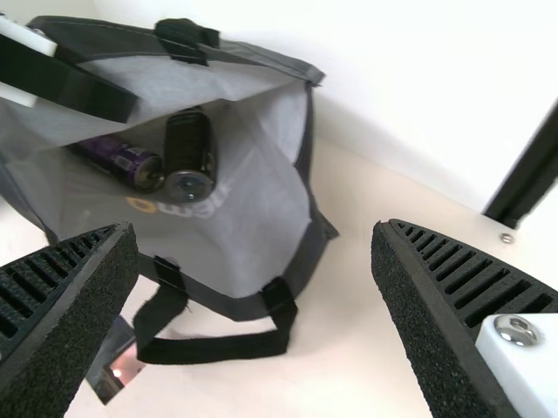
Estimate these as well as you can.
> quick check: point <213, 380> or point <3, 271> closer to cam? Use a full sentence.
Between point <3, 271> and point <213, 380>, the nearer to the camera turns out to be point <3, 271>.
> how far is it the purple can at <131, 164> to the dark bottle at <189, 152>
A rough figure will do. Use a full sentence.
The vector from the purple can at <131, 164> to the dark bottle at <189, 152> has a length of 75 millimetres.
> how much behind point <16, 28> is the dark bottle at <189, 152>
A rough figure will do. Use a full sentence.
Behind point <16, 28>, at a greater camera distance, sits the dark bottle at <189, 152>, by 273 millimetres.
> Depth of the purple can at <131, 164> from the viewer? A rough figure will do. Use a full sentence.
The purple can at <131, 164> is at a depth of 437 millimetres.
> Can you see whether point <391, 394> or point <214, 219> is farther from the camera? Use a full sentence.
Depth comparison of point <391, 394> and point <214, 219>: the farther is point <214, 219>.
